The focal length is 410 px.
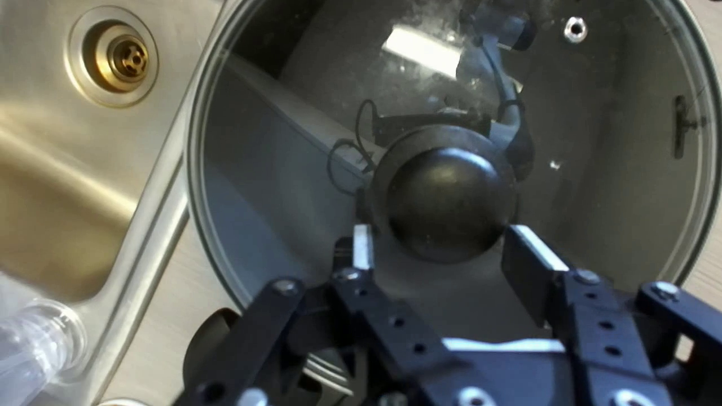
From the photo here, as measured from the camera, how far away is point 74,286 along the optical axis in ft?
1.259

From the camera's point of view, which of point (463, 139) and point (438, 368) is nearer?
point (438, 368)

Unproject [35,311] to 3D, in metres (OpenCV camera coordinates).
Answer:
(-0.283, 0.093, 0.359)

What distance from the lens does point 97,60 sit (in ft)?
1.641

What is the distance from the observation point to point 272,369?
0.093m

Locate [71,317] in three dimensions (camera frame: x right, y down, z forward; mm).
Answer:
(-256, 100, 365)

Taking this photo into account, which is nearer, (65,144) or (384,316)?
(384,316)

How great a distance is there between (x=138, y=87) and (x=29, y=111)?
147 millimetres

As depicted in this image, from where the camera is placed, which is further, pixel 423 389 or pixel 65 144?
pixel 65 144

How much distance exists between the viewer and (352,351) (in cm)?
11.7

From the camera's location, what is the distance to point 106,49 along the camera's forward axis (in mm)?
498

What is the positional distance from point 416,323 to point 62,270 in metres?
0.435

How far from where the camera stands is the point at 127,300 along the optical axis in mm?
353

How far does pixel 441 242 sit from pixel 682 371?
0.080 metres

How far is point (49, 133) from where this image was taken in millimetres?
510

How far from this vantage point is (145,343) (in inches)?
14.38

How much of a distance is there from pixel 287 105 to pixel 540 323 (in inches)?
5.78

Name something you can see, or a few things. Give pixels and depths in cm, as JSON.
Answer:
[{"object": "knob", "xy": [450, 197], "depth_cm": 15.5}]
